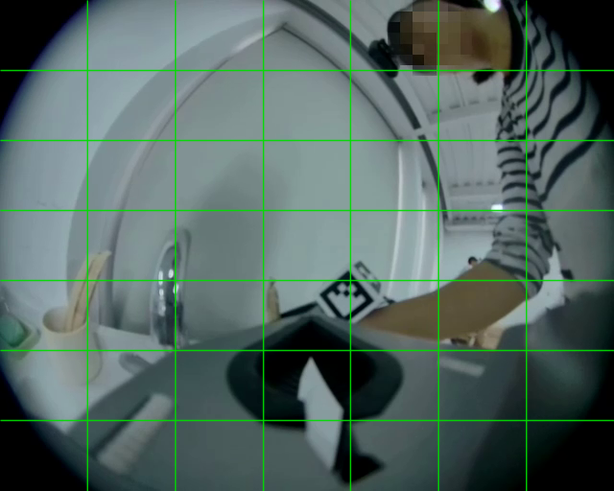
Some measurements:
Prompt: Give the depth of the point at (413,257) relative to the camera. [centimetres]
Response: 103.7 cm

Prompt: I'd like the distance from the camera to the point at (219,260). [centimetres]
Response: 37.1 cm

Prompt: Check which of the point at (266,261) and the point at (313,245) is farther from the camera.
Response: the point at (313,245)

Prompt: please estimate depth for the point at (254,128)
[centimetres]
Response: 40.8 cm

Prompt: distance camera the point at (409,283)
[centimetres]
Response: 101.3 cm

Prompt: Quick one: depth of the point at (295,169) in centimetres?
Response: 51.5 cm

